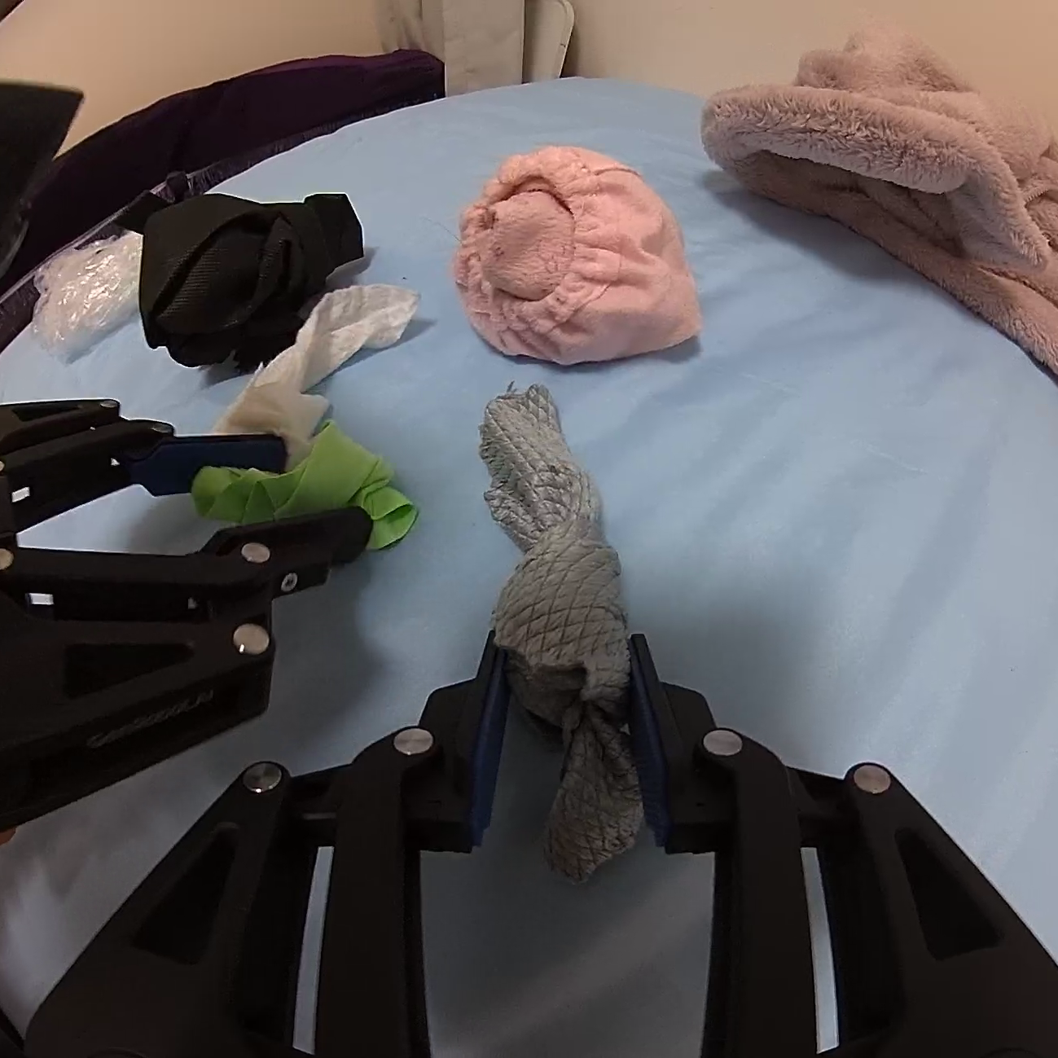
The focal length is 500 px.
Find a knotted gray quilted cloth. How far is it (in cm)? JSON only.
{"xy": [559, 616], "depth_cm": 11.0}
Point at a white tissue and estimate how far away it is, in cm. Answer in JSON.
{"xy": [351, 318], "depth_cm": 17.4}
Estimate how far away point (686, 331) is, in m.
0.166
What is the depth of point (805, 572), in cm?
13.9
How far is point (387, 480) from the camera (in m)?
0.141
